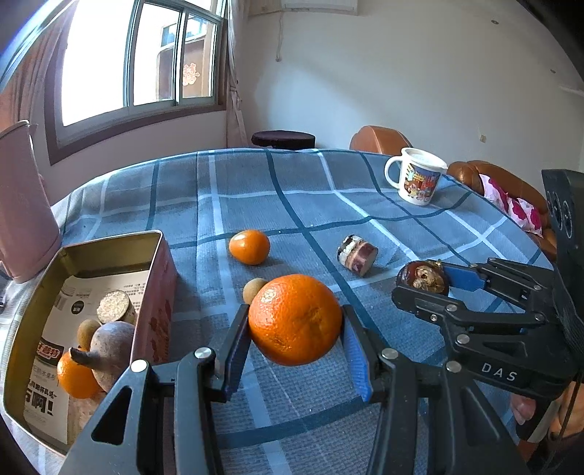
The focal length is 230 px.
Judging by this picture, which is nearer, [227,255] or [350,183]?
[227,255]

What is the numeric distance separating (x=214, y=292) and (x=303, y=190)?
9.83 inches

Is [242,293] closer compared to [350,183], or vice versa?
[242,293]

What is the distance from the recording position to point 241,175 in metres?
0.355

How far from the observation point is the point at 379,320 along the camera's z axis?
0.177 meters

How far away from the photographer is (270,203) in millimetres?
329

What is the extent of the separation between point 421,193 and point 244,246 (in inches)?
14.12

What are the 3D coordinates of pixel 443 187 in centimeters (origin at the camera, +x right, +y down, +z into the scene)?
(33.8, -14.4, 41.0)

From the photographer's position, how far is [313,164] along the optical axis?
399 mm

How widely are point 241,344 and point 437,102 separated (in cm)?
279.5

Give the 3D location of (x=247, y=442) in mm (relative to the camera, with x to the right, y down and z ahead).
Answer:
(-27, 112, 94)

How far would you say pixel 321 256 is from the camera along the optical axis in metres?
0.241

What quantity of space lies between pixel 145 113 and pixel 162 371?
162.6 centimetres

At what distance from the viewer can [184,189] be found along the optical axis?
0.318m

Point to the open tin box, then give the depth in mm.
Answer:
(155, 292), 139 mm

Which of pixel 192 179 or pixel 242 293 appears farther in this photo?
pixel 192 179

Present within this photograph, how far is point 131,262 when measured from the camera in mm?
191

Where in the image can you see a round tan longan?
[254, 289]

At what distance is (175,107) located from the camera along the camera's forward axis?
1275 millimetres

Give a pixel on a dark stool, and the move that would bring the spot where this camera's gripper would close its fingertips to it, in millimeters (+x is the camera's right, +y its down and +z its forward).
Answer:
(283,140), offset (-96, -1045, 1725)

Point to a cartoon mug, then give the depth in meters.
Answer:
(416, 177), 0.362 meters
